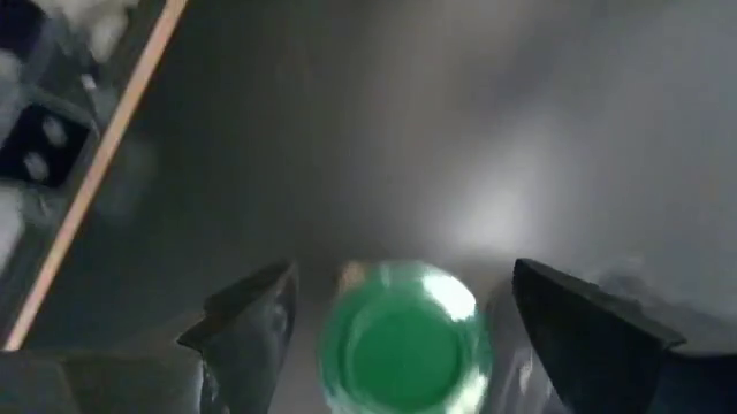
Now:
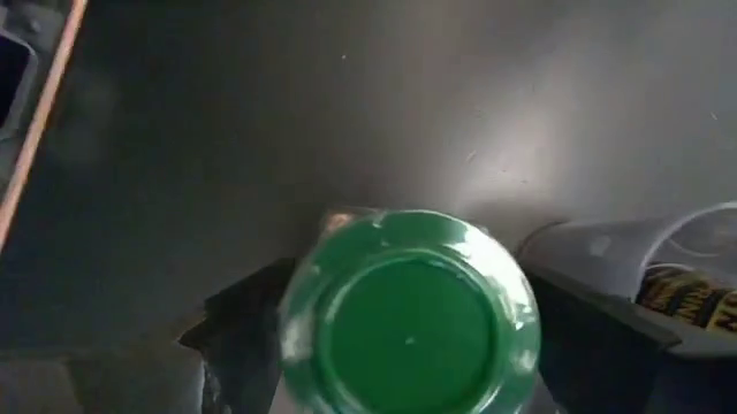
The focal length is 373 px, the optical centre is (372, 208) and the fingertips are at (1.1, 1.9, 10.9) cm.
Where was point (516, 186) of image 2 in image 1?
[497, 238]
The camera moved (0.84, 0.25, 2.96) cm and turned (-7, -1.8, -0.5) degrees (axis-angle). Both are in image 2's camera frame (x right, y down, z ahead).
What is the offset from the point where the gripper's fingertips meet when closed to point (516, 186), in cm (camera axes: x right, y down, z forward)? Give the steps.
Same point in image 1: (497, 238)
Lens distortion: small
Corrected for the turn = (497, 238) rotated by (7, 1.8, 0.5) degrees = (510, 194)
Disparity in y = 194 - 186 = 8 px, too small to triangulate
Depth ≈ 16.8 cm
Right of the camera = (x - centre x) × depth / focal length = (516 - 372) × 16.8 / 373 = 6.5 cm
Down from the camera = (y - centre y) × depth / focal length = (186 - 208) × 16.8 / 373 = -1.0 cm
From the fingertips = (right, down, depth) - fingertips = (6.5, -1.0, 16.8) - (1.1, 1.9, 10.9) = (5.4, -2.9, 5.9) cm
Would the fingertips close on that exact spot? no
